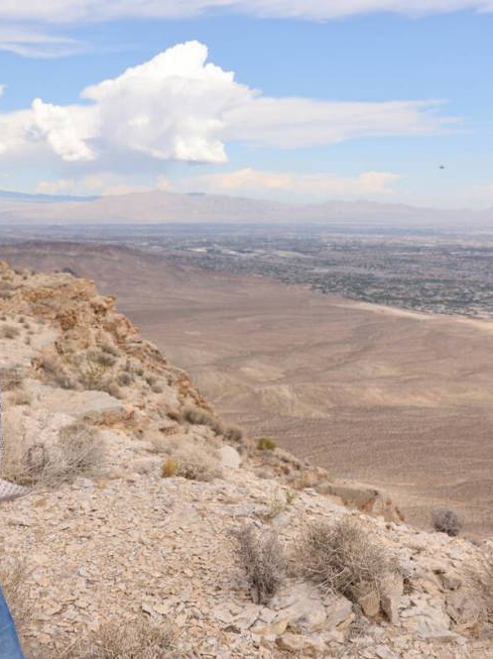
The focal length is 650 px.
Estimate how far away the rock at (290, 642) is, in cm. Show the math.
Edge pixels: (276, 641), (305, 645)
Actual span: about 16.3 cm
Span in the image = sqrt((305 - 276)^2 + (645 - 641)^2) = 29 px
Distance = focal length * actual span / span in the image = 650 * 16.3 / 29 = 365.3 cm
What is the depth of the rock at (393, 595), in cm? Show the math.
Edge pixels: (393, 574), (390, 622)
Actual span: about 29.8 cm
Span in the image = sqrt((393 - 390)^2 + (622 - 574)^2) = 48 px
Distance = focal length * actual span / span in the image = 650 * 29.8 / 48 = 403.5 cm
